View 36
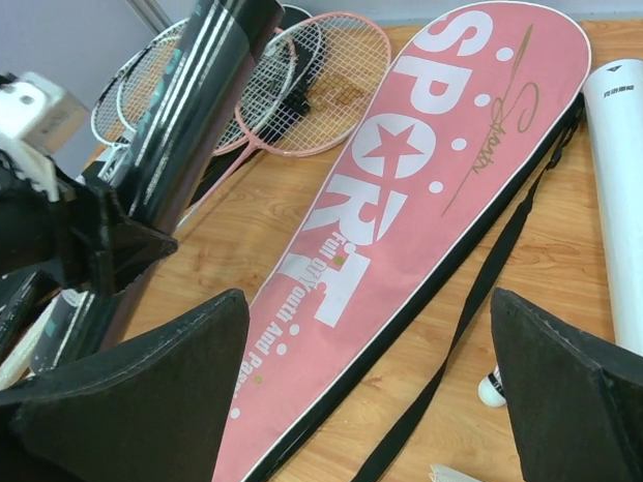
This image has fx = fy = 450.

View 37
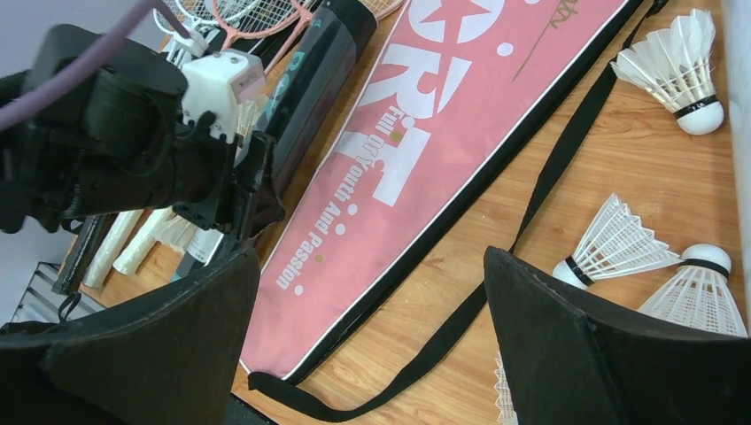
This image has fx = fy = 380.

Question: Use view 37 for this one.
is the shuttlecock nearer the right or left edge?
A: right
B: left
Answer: A

